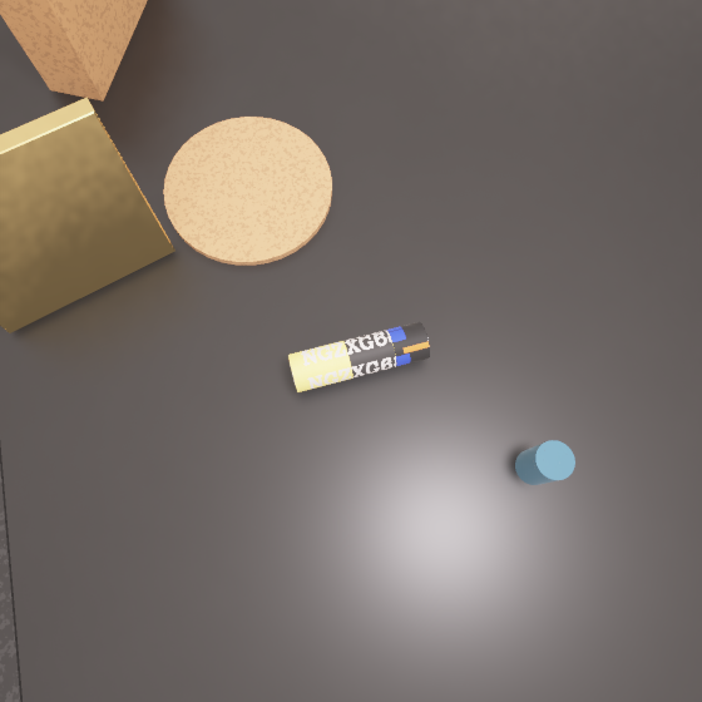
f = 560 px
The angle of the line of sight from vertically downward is 17°.
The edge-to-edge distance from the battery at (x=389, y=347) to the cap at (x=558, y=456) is 6.1 cm.
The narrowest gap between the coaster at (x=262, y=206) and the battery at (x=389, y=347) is 5.5 cm.
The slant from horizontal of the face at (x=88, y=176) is 76°.
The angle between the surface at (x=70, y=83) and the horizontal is 90°.
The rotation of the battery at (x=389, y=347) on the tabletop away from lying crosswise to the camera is 15°.
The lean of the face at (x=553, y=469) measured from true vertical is 90°.
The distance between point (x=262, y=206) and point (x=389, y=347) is 10.5 cm.
